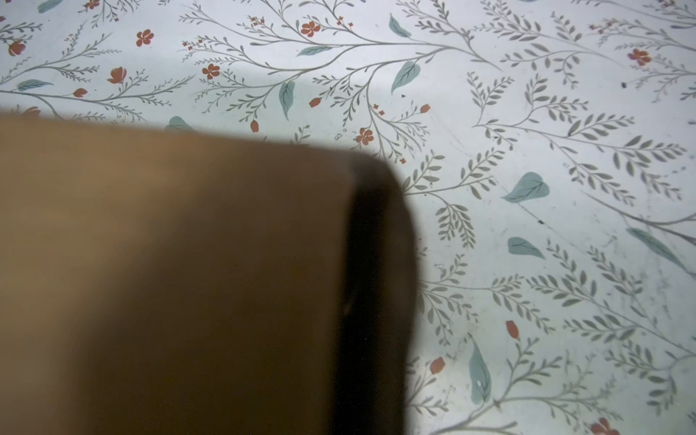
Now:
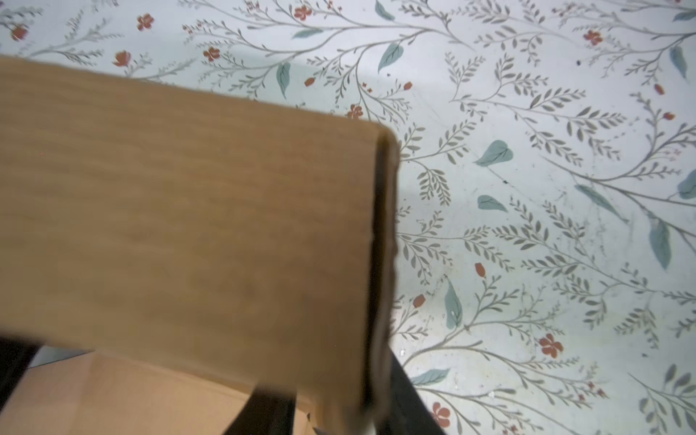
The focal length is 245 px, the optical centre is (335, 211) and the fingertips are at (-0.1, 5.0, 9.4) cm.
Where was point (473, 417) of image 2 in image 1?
out of view
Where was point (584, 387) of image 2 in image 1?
out of view
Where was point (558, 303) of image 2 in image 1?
[612, 378]
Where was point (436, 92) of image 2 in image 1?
[457, 116]
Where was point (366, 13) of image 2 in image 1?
[379, 30]
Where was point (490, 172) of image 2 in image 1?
[522, 209]
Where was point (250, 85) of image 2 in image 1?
[250, 104]
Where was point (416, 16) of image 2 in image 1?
[434, 32]
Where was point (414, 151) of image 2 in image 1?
[432, 183]
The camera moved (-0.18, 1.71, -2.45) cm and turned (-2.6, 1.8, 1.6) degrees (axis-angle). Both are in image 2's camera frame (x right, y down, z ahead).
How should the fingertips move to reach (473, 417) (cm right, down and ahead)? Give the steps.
Same point in image 1: out of view, so can't triangulate
Estimated depth: about 16.0 cm
Right of the camera: about 9.1 cm
Down from the camera: about 12.6 cm
From the fingertips = (right, down, depth) - fingertips = (9.1, 12.6, 16.0) - (-0.1, 5.0, 9.4) = (9.2, 7.6, 6.6) cm
Between the fingers? no
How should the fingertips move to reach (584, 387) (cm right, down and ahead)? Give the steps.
Same point in image 1: out of view, so can't triangulate
Estimated depth: about 16.3 cm
Right of the camera: about 16.7 cm
Down from the camera: about 10.9 cm
From the fingertips = (right, down, depth) - fingertips = (16.7, 10.9, 16.3) - (-0.1, 5.0, 9.4) = (16.8, 5.9, 6.9) cm
Between the fingers? no
